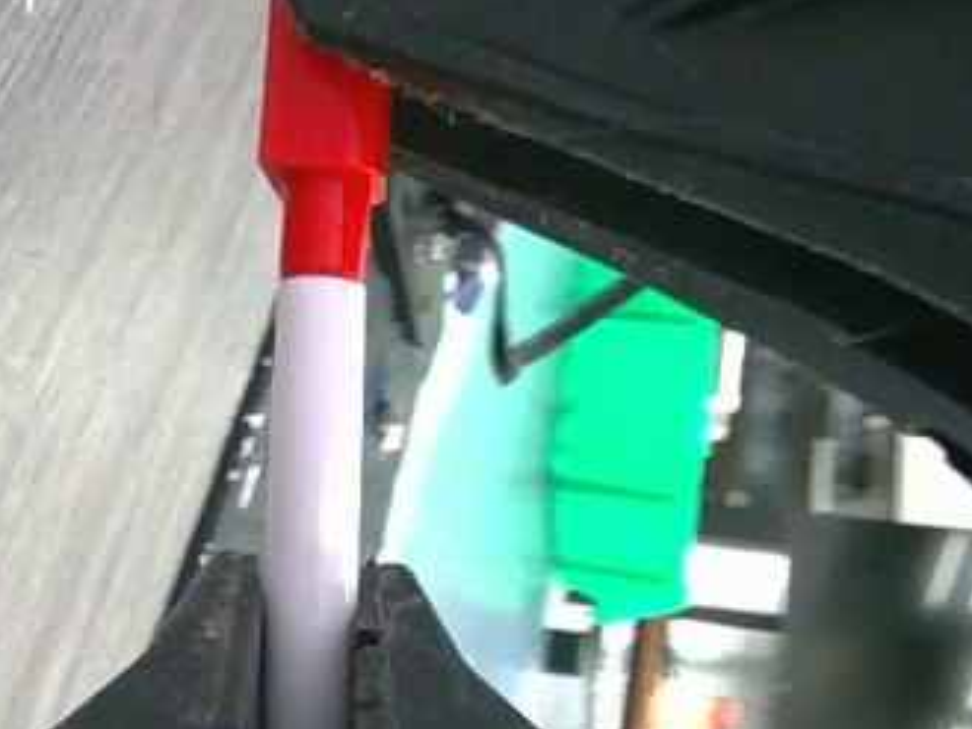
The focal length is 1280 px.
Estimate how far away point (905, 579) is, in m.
4.043
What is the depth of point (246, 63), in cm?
25.2
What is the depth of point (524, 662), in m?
0.709
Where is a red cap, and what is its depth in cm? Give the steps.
Location: (323, 119)
Edge pixels: (261, 121), (388, 128)
Span in the image = √((388 - 261)² + (128 - 121)²) = 127 px
Physical span ≈ 1.3 cm
Distance = focal length × physical span / span in the image = 1280 × 1.3 / 127 = 13.1 cm
